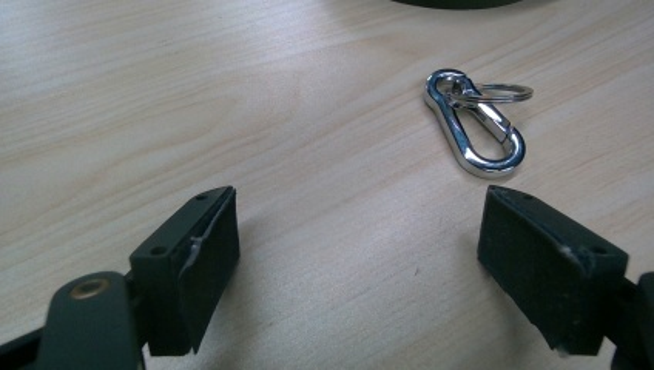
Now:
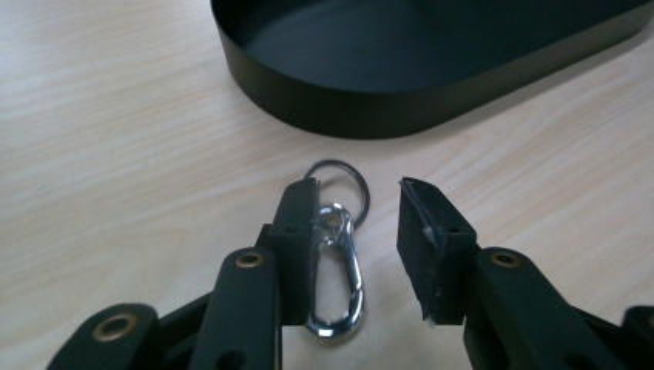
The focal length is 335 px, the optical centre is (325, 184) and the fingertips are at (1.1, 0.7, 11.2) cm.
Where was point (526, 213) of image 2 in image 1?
[614, 67]
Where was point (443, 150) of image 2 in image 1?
[531, 18]
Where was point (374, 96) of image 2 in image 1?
out of view
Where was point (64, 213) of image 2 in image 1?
[187, 58]
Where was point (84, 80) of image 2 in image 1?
out of view
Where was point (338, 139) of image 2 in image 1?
[430, 9]
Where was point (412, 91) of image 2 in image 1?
out of view
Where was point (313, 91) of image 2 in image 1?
out of view
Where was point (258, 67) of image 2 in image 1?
out of view
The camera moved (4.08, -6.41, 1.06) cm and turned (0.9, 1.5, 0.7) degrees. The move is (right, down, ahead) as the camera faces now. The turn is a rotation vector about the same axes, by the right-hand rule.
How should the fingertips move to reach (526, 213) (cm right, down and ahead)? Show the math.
Same point in image 1: (614, 67)
Lens distortion: small
Corrected for the turn = (614, 67) rotated by (-0.9, -1.5, -0.7) degrees = (596, 72)
Parallax in y = 72 - 213 = -141 px
Pixels from centre = 72 - 184 = -112 px
Depth = (focal length * move down - pixels from centre * move ahead) / parallax = (335 * (-6.41) - (-112) * 1.06) / (-141) = (-2147.35 - (-118.72)) / (-141) = -2028.63 / (-141) = 14.4 cm
Right of the camera = (x - centre x) * depth / focal length = (526 - 325) * 14.4 / 335 = 8.6 cm
Down from the camera = (y - centre y) * depth / focal length = (213 - 184) * 14.4 / 335 = 1.2 cm
Offset = (right, down, depth) - fingertips = (8.6, 1.2, 14.4) - (1.1, 0.7, 11.2) = (7.5, 0.5, 3.2) cm
Would closing now pinch that exact spot? no
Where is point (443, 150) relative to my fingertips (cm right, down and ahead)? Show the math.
Same point in image 1: (531, 18)
Lens distortion: small
Corrected for the turn = (531, 18) rotated by (-0.9, -1.5, -0.7) degrees = (516, 25)
Parallax in y = 25 - 150 = -125 px
Pixels from centre = 25 - 184 = -159 px
Depth = (focal length * move down - pixels from centre * move ahead) / parallax = (335 * (-6.41) - (-159) * 1.06) / (-125) = (-2147.35 - (-168.54)) / (-125) = -1978.81 / (-125) = 15.8 cm
Right of the camera = (x - centre x) * depth / focal length = (443 - 325) * 15.8 / 335 = 5.6 cm
Down from the camera = (y - centre y) * depth / focal length = (150 - 184) * 15.8 / 335 = -1.6 cm
Offset = (right, down, depth) - fingertips = (5.6, -1.6, 15.8) - (1.1, 0.7, 11.2) = (4.5, -2.3, 4.6) cm
Would closing now pinch that exact spot? no
